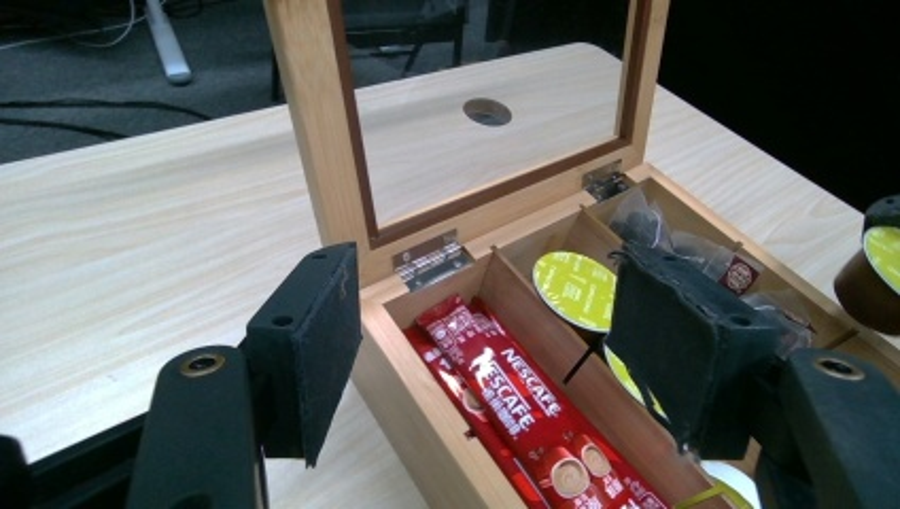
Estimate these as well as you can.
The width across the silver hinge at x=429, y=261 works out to 0.019 metres.
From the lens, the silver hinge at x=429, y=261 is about 0.227 metres away.
